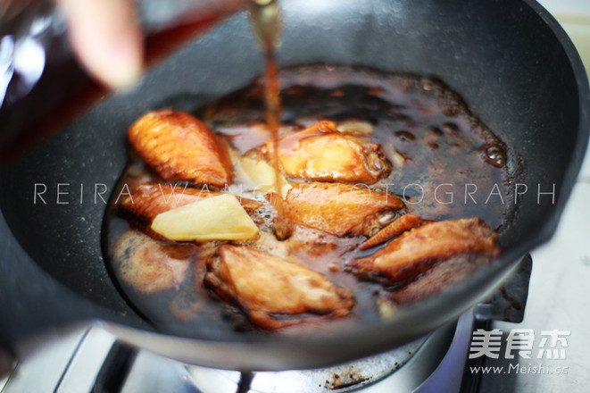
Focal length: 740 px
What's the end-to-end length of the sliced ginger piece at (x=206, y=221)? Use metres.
0.055
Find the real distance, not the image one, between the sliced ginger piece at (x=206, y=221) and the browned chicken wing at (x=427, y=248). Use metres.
0.122
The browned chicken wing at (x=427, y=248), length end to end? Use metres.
0.077
